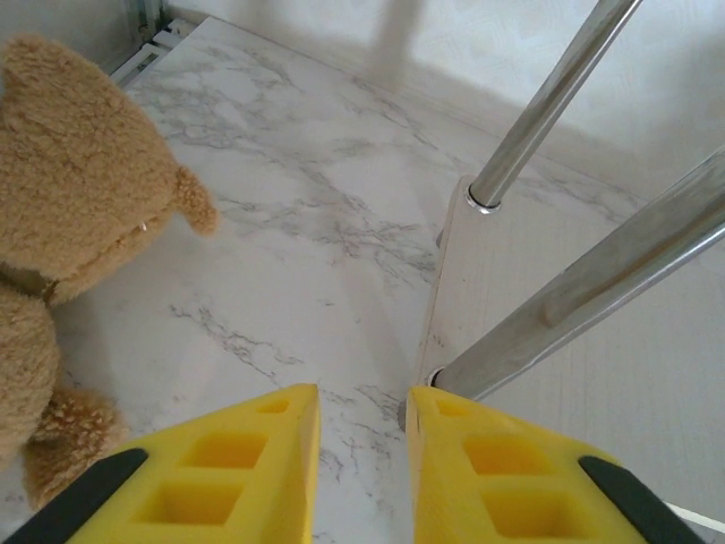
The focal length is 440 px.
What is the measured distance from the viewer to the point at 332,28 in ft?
1.500

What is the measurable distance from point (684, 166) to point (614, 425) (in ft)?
1.093

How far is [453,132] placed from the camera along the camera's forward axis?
48.2 cm

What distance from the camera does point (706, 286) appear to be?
354 mm

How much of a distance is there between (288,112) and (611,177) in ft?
1.183

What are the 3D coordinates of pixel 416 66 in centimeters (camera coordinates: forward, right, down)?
(46.1, 5.8, -21.3)

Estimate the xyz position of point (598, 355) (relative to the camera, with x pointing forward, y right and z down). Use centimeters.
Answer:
(29.2, 15.8, 5.6)

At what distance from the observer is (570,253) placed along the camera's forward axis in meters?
0.335

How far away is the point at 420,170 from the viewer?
43.8 cm

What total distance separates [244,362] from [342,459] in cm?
9.1

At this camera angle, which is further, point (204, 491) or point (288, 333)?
point (288, 333)

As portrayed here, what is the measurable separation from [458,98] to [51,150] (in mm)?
384

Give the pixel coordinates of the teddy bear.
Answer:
(68, 262)

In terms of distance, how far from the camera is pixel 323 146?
1.385 ft

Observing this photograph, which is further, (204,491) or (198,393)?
(198,393)

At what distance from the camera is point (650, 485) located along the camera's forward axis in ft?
0.834

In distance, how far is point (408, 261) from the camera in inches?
14.80

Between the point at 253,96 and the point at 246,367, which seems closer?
the point at 246,367
